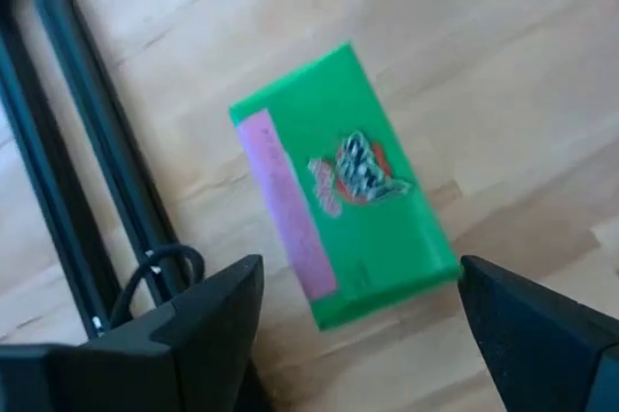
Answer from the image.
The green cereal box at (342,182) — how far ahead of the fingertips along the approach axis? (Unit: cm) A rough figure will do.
1cm.
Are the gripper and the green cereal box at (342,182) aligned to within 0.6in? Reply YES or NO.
NO.
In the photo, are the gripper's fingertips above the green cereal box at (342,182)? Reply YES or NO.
NO.
